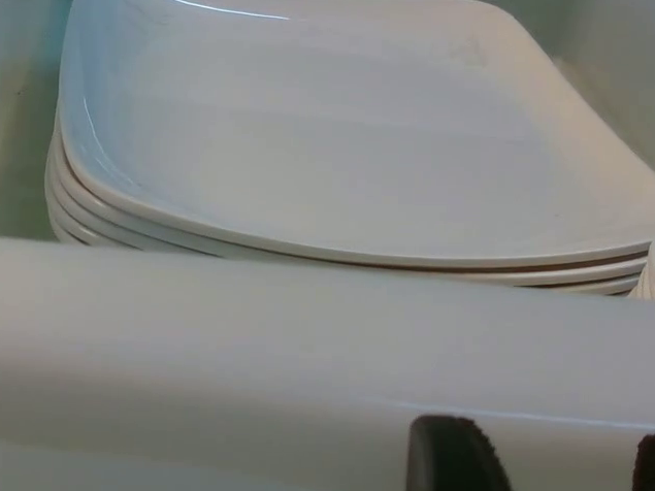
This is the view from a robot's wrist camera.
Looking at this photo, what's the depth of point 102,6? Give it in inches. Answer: 17 inches.
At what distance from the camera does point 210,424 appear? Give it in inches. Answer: 5 inches.
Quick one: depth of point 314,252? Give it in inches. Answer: 12 inches.
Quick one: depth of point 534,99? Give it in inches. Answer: 18 inches.
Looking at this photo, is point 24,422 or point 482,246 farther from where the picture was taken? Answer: Point 482,246.
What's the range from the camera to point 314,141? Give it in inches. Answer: 15 inches.
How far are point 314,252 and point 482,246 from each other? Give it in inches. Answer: 3 inches.
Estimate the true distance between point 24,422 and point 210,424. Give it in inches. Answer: 1 inch.
